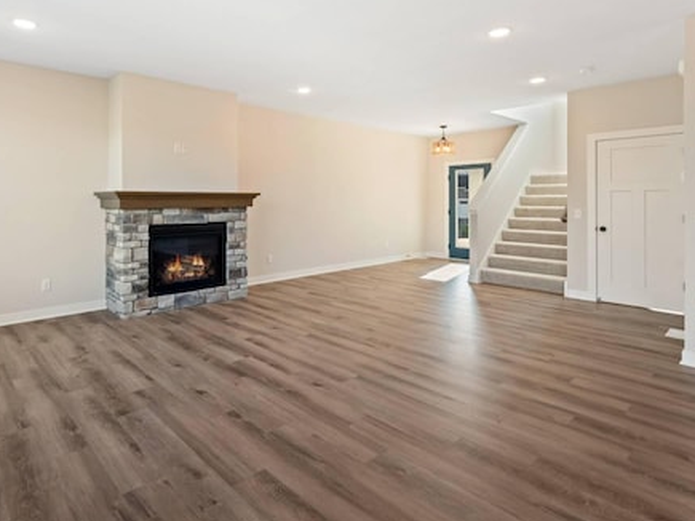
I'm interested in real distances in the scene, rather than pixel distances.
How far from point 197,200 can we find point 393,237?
5.20 meters

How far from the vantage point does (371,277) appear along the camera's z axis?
7867 mm

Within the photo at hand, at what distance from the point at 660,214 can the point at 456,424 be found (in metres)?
4.53

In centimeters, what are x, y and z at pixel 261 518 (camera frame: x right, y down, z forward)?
(-36, 105, 185)

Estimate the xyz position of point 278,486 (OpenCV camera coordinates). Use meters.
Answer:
(-0.32, 1.03, 2.07)

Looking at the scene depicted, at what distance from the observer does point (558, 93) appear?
21.1ft

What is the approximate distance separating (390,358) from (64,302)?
3.72 m

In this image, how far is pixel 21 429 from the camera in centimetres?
240

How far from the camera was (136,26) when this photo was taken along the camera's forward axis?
3589 mm

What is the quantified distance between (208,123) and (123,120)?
113cm

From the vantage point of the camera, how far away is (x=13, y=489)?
1.88 meters

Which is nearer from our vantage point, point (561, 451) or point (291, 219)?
point (561, 451)

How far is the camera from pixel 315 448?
7.92 ft

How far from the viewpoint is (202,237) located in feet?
18.5

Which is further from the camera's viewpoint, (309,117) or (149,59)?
(309,117)

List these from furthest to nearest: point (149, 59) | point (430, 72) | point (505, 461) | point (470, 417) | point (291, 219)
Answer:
point (291, 219)
point (430, 72)
point (149, 59)
point (470, 417)
point (505, 461)

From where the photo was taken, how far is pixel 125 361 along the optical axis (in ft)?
11.6

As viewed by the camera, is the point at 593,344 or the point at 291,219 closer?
the point at 593,344

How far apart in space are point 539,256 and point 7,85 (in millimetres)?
7398

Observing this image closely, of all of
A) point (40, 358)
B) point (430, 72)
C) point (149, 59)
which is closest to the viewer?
point (40, 358)

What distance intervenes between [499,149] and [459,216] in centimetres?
162

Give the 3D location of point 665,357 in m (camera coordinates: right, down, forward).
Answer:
(2.57, 0.79, 4.18)

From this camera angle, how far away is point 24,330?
424 centimetres
